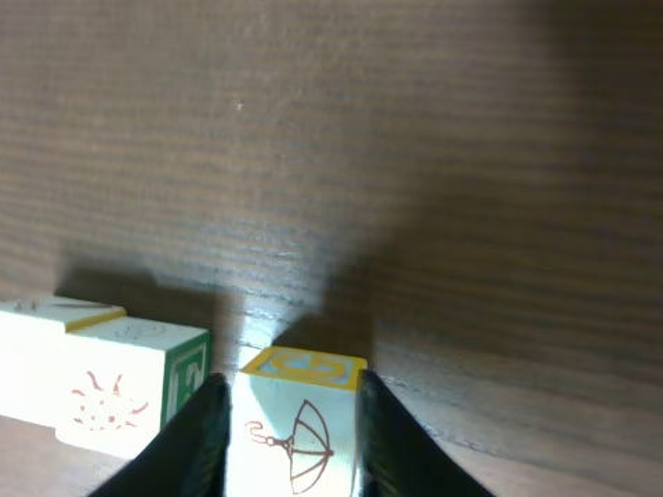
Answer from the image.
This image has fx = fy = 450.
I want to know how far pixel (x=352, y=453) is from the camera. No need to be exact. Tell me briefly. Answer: Relative to the camera, pixel (x=352, y=453) sits at a depth of 10 centimetres.
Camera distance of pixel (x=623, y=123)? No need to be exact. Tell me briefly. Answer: Looking through the camera, pixel (x=623, y=123) is about 12 centimetres away.
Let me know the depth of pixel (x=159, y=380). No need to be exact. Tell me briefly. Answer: Pixel (x=159, y=380) has a depth from the camera of 11 centimetres.
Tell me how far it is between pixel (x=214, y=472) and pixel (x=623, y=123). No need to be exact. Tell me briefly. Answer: The vector from pixel (x=214, y=472) to pixel (x=623, y=123) has a length of 13 centimetres.
